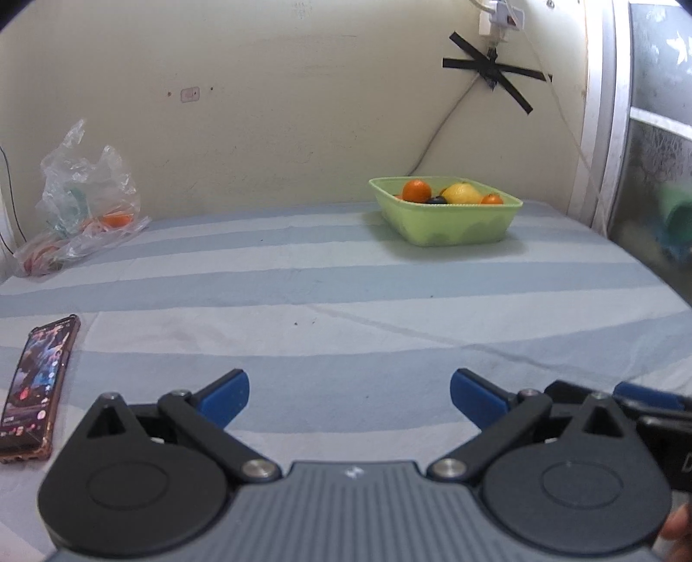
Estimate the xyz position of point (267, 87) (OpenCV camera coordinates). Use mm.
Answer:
(-134, -325, 409)

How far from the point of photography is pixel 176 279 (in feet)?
1.020

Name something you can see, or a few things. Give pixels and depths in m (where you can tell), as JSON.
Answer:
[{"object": "dark fruit", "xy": [437, 199]}, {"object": "light green plastic basket", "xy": [450, 225], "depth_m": 0.340}, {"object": "crumpled clear plastic bag", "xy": [82, 208]}, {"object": "yellow lemon", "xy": [465, 194], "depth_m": 0.369}, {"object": "phone", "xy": [37, 385]}]

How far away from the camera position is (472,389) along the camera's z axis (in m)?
0.118

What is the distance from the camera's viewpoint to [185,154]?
44.6 centimetres

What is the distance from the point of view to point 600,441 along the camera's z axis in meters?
0.055

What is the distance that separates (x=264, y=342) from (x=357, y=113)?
1.306ft

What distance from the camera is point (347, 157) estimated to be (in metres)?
0.492

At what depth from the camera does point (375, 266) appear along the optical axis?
32.3cm

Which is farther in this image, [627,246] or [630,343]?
[627,246]

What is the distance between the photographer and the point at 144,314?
0.261 meters

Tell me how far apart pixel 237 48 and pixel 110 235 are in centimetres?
35.4

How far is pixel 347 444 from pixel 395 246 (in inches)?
9.67

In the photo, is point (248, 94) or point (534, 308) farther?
point (248, 94)

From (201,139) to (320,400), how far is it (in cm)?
46.5

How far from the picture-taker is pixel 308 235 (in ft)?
1.282

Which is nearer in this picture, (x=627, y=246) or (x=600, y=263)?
(x=600, y=263)

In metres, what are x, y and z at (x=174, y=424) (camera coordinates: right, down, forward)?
(-0.049, 0.035, 0.074)
